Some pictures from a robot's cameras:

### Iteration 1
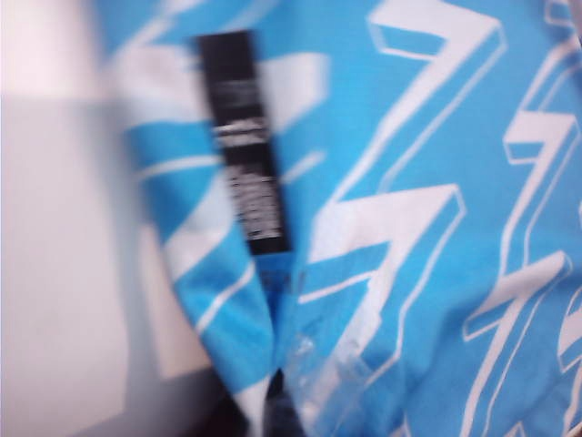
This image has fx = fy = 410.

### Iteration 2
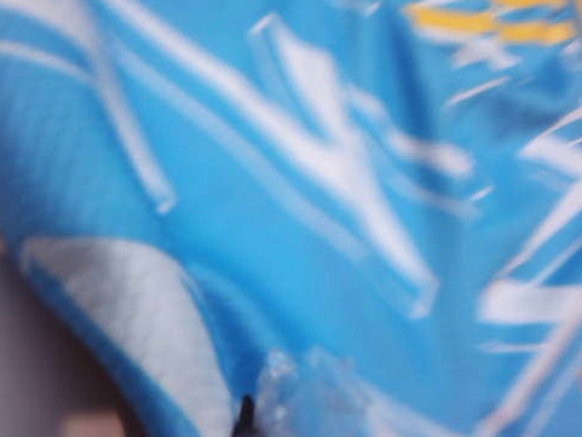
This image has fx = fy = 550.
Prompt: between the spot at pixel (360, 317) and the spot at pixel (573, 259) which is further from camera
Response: The spot at pixel (573, 259).

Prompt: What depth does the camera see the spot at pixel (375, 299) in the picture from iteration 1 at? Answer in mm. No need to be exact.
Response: Roughly 131mm.

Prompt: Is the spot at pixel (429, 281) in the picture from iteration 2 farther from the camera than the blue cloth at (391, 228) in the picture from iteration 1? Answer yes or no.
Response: Yes.

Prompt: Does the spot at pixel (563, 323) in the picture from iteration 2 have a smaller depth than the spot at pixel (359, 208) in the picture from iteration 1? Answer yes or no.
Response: No.

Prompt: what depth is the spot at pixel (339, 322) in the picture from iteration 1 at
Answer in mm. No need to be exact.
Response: Roughly 123mm.

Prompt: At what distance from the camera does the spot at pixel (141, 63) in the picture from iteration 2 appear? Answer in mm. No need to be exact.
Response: Roughly 133mm.

